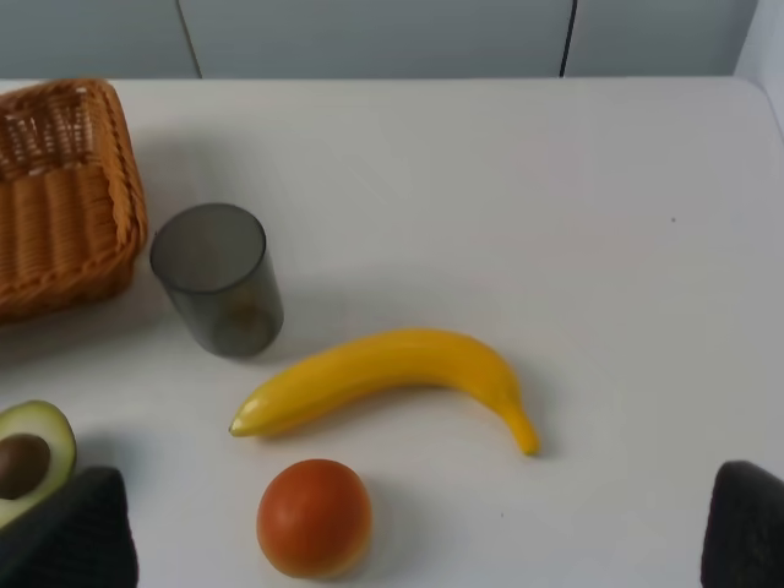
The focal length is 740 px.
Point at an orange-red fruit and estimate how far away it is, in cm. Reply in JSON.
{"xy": [314, 523], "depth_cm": 40.5}
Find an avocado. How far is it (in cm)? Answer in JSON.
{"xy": [37, 435], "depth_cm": 45.4}
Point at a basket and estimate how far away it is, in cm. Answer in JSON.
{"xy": [71, 199], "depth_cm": 58.7}
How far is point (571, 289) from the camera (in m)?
0.549
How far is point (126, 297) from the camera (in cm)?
55.0
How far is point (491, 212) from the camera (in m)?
0.589
